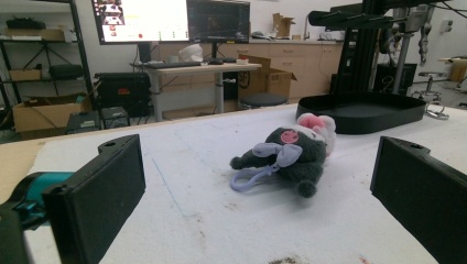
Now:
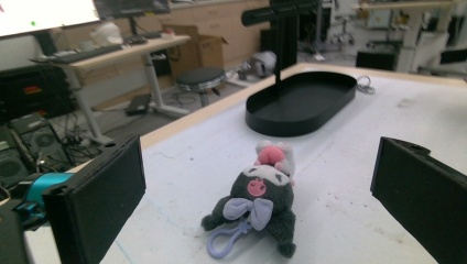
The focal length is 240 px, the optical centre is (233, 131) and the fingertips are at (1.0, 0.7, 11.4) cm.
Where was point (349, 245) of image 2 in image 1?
[378, 213]
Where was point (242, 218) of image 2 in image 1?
[269, 163]
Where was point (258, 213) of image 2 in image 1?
[285, 153]
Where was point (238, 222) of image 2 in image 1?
[264, 166]
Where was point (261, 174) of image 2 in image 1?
[297, 128]
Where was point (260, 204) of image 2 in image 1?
[289, 147]
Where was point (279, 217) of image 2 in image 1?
[305, 163]
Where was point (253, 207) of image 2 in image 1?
[282, 149]
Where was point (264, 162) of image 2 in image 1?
[303, 125]
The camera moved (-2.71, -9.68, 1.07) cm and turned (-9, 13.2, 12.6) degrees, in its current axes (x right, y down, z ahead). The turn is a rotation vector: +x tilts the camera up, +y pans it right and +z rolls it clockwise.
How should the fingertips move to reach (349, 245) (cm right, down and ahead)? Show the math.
Same point in image 1: (378, 213)
Lens distortion: small
With the camera's turn undone = (378, 213) rotated by (9, -13.2, -12.6) degrees = (316, 143)
Shift in y = 143 − 245 = -102 px
Pixels from centre = 143 − 131 = 12 px
Depth = (focal length × move down − pixels from centre × move ahead) ÷ shift = (240 × (-9.68) − 12 × 1.07) ÷ (-102) = (-2323.2 − 12.84) ÷ (-102) = -2336.04 ÷ (-102) = 22.9 cm
Right of the camera ≈ 11.1 cm
Down from the camera ≈ 11.0 cm
From the fingertips = (right, down, depth) − fingertips = (11.1, 11.0, 22.9) − (1.0, 0.7, 11.4) = (10.1, 10.3, 11.5) cm
Would closing now pinch that exact spot? no
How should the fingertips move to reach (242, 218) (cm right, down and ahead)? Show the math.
Same point in image 1: (269, 163)
Lens distortion: small
With the camera's turn undone = (269, 163) rotated by (9, -13.2, -12.6) degrees = (216, 123)
Shift in y = 123 − 218 = -95 px
Pixels from centre = 123 − 131 = -8 px
Depth = (focal length × move down − pixels from centre × move ahead) ÷ shift = (240 × (-9.68) − (-8) × 1.07) ÷ (-95) = (-2323.2 − (-8.56)) ÷ (-95) = -2314.64 ÷ (-95) = 24.4 cm
Right of the camera = (x − centre x) × depth ÷ focal length = (242 − 233) × 24.4 ÷ 240 = 0.9 cm
Down from the camera = (y − centre y) × depth ÷ focal length = (218 − 131) × 24.4 ÷ 240 = 8.8 cm
From the fingertips = (right, down, depth) − fingertips = (0.9, 8.8, 24.4) − (1.0, 0.7, 11.4) = (-0.1, 8.1, 13.0) cm
Would closing now pinch that exact spot? no
